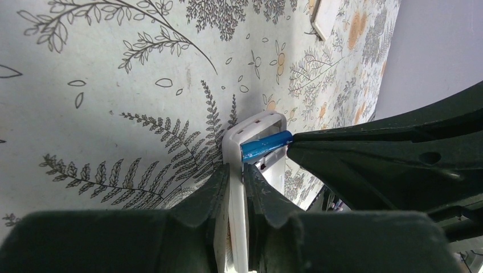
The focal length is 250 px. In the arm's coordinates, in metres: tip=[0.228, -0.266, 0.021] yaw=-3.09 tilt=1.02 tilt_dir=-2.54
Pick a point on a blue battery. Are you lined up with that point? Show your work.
Blue battery: at (257, 148)
Where the gripper would land, going straight down: (239, 169)
Gap right in the picture ≈ 0.015 m
Gap up in the picture ≈ 0.010 m
Picture right, in the arm's axes = (cos(yaw), sin(yaw)) = (cos(-3.09), sin(-3.09)) = (-0.999, -0.052)
Picture up, in the arm's axes = (-sin(yaw), cos(yaw)) = (0.052, -0.999)
Move = gap right · picture right + gap up · picture up = 0.015 · (-0.999, -0.052) + 0.010 · (0.052, -0.999) = (-0.014, -0.011) m
Goal = tip + move = (0.228, -0.266) + (-0.014, -0.011) = (0.214, -0.277) m
Length of the move = √((-0.014)² + (-0.011)²) = 0.018 m
Lined up (within 0.02 m)? 0.018 < 0.02, so yes
